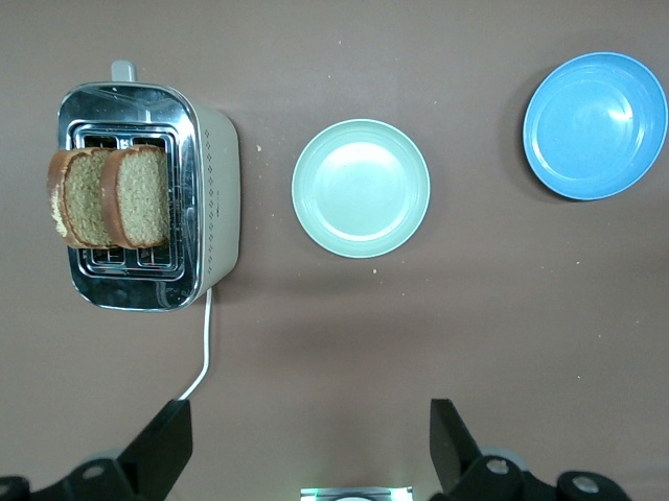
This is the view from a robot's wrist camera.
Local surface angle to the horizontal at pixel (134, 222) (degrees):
78 deg
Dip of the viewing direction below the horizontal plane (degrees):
80 deg
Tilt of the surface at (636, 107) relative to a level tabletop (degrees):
17 deg
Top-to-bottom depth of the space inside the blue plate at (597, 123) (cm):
1.3 cm
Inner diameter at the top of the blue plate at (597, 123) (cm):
18.1 cm
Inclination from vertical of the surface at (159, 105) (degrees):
88 deg
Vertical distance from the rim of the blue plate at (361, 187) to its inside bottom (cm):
1.6 cm
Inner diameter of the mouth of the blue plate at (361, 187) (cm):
18.5 cm
